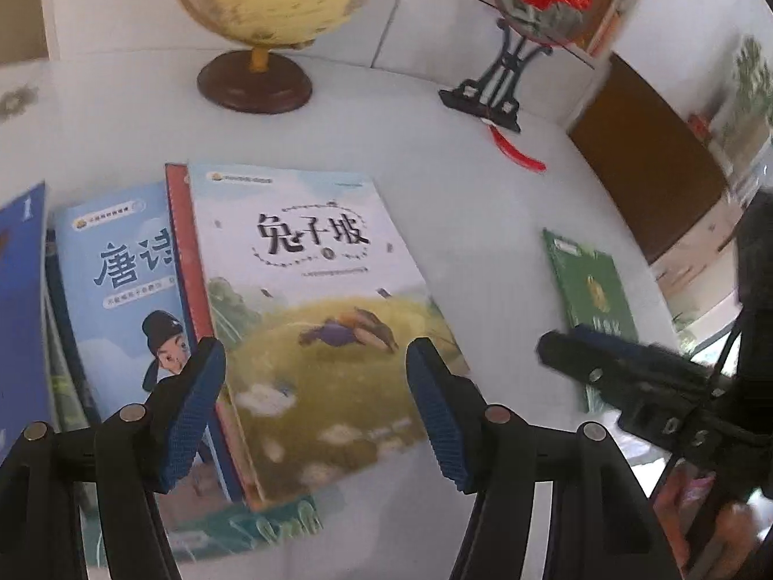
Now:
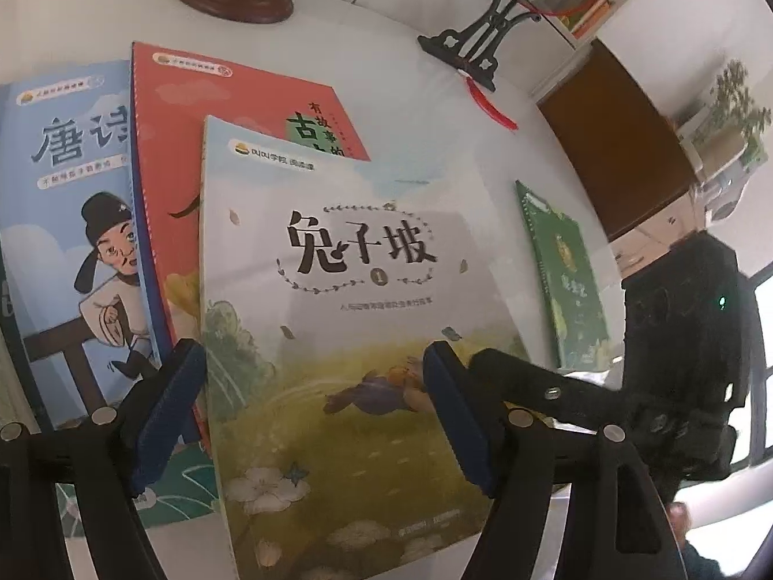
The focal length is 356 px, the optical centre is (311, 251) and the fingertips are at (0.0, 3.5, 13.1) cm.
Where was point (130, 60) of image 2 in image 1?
[165, 183]
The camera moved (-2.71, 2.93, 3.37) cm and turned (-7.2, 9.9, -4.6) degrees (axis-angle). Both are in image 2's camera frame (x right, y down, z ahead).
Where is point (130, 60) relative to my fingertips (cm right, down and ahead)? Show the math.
In image 1: (165, 183)
Lens distortion: too large to triangulate
Estimated depth ≈ 17.7 cm
Right of the camera ≈ -11.3 cm
Down from the camera ≈ -11.9 cm
Offset = (right, down, depth) - fingertips = (-11.3, -11.9, 17.7) - (0.0, 3.5, 13.1) = (-11.3, -15.4, 4.6) cm
Between the fingers? no
